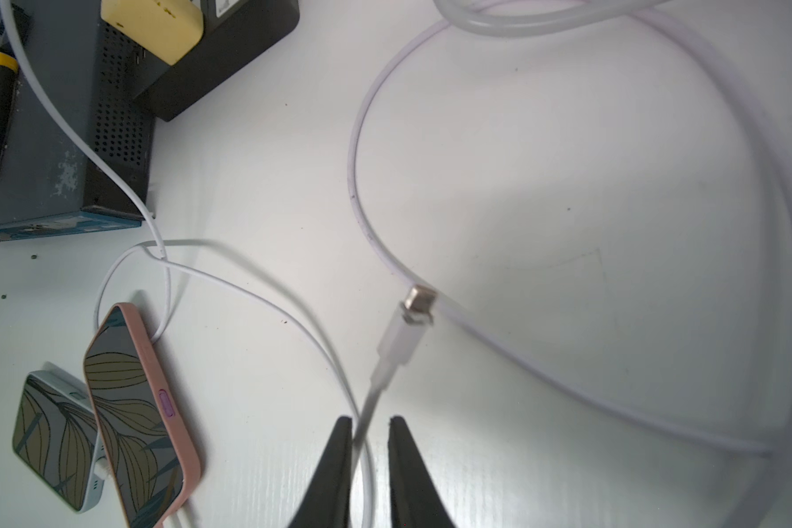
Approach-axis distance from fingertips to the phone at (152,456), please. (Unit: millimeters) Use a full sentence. Looking down the gripper's axis, the fingertips are behind the phone at (152,456) by 61 millimeters.
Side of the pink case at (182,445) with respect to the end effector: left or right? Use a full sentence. To grasp the pink case, the jaws have to slide left.
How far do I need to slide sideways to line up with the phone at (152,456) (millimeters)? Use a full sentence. The side-to-side move that centers the gripper on the phone at (152,456) is 147 millimeters left.
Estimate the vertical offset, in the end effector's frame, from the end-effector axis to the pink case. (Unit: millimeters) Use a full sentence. The TCP, moving up or down in the tool frame to center on the pink case, needs to go 99 millimeters down.
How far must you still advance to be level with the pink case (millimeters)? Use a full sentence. For the fingertips to be even with the pink case, the arm must advance 60 millimeters.
